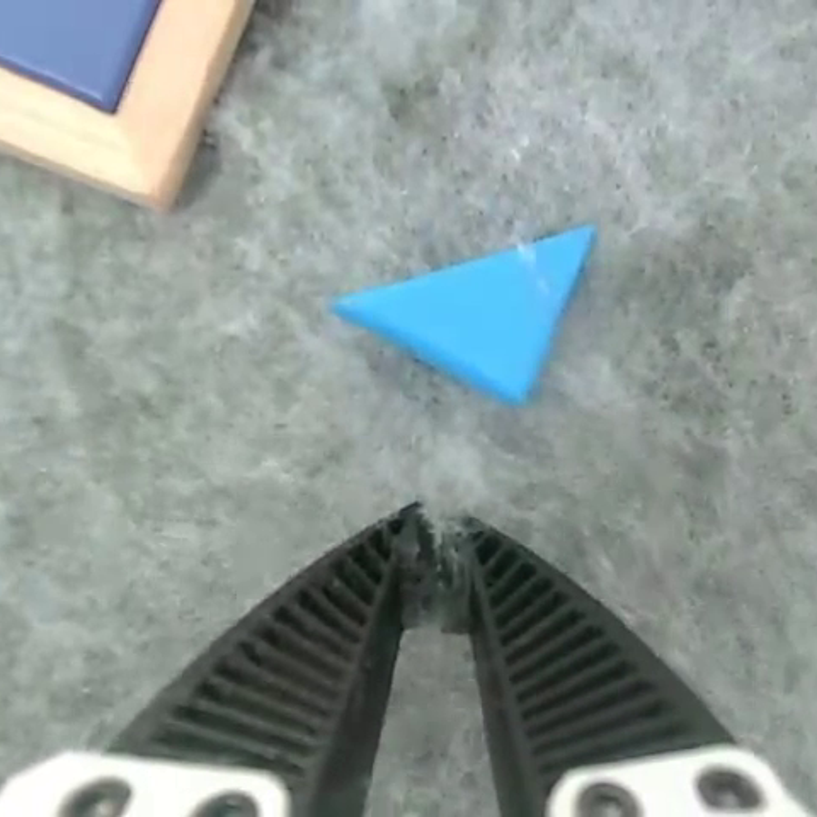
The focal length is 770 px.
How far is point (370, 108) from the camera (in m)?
0.131
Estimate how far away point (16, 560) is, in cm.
11.8
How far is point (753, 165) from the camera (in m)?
0.148
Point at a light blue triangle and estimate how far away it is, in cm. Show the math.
Pixel: (479, 310)
Edge pixels: (462, 262), (502, 399)
Span in the image = √((502 - 462)² + (399 - 262)²) = 143 px
Actual span ≈ 2.3 cm
Depth = focal length · actual span / span in the image = 770 · 2.3 / 143 = 12.4 cm
